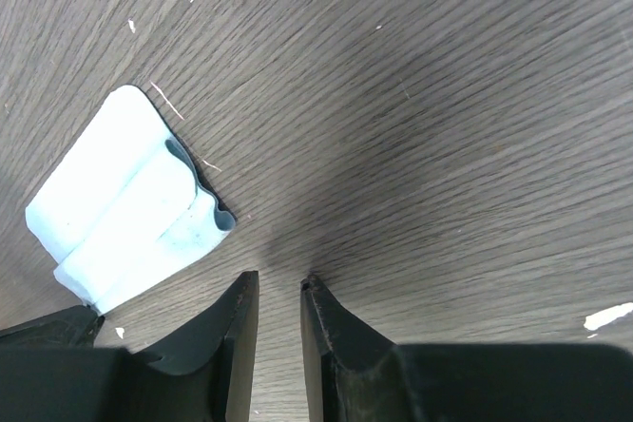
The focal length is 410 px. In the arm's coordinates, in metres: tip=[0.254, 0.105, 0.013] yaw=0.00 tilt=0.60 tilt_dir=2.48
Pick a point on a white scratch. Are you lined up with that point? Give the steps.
White scratch: at (610, 314)
Spot straight below the gripper: (284, 274)
Gap right in the picture ≈ 0.096 m
Gap up in the picture ≈ 0.018 m (measured in the arm's xy plane; from this camera angle, the point appears below the landing spot)
Picture right, in the arm's axes = (cos(yaw), sin(yaw)) = (cos(0.00), sin(0.00)) = (1.000, 0.000)
Picture up, in the arm's axes = (-sin(yaw), cos(yaw)) = (0.000, 1.000)
Move = gap right * picture right + gap up * picture up = 0.096 * (1.000, 0.000) + 0.018 * (0.000, 1.000) = (0.096, 0.018) m
Target = tip + move = (0.254, 0.105) + (0.096, 0.018) = (0.350, 0.123) m
Length of the move = sqrt(0.096^2 + 0.018^2) = 0.098 m
Lined up (within 0.02 m)? 0.098 >= 0.02, so no
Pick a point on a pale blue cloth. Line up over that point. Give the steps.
Pale blue cloth: at (125, 219)
Spot straight below the gripper: (284, 274)
Gap right in the picture ≈ -0.075 m
Gap up in the picture ≈ 0.007 m
Picture right, in the arm's axes = (cos(yaw), sin(yaw)) = (cos(0.00), sin(0.00)) = (1.000, 0.000)
Picture up, in the arm's axes = (-sin(yaw), cos(yaw)) = (0.000, 1.000)
Move = gap right * picture right + gap up * picture up = -0.075 * (1.000, 0.000) + 0.007 * (0.000, 1.000) = (-0.075, 0.007) m
Target = tip + move = (0.254, 0.105) + (-0.075, 0.007) = (0.179, 0.112) m
Length of the move = sqrt((-0.075)^2 + 0.007^2) = 0.075 m
Already lined up (within 0.02 m)? 0.075 >= 0.02, so no
